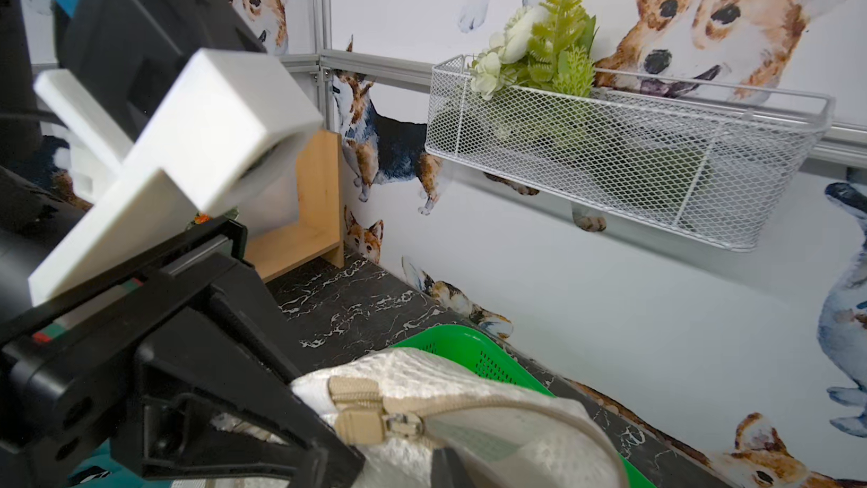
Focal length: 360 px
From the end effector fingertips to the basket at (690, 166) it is 407 mm.
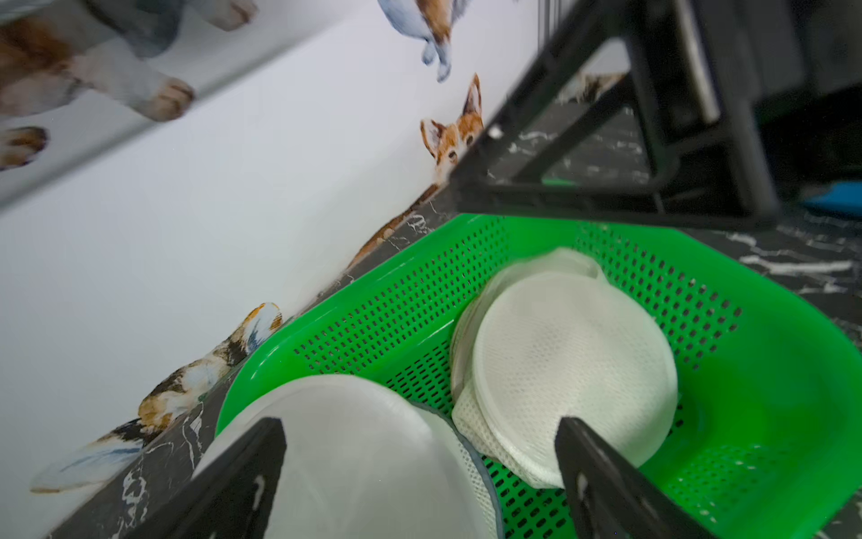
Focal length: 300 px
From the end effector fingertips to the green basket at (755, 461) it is 202 mm.
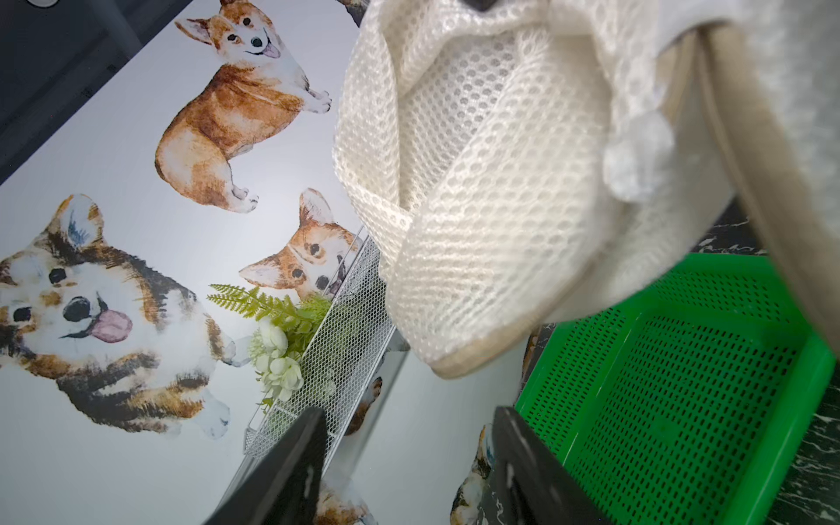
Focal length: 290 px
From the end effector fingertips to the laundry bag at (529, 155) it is 84 mm.
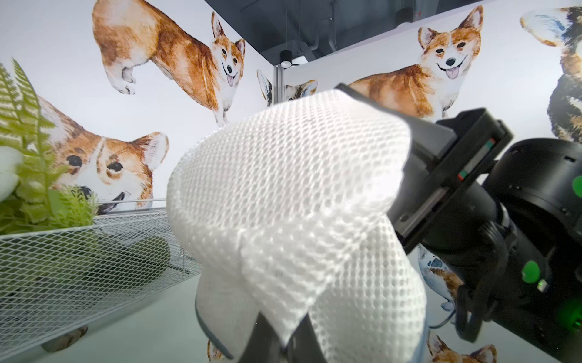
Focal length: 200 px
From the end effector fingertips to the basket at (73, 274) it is 263 mm.
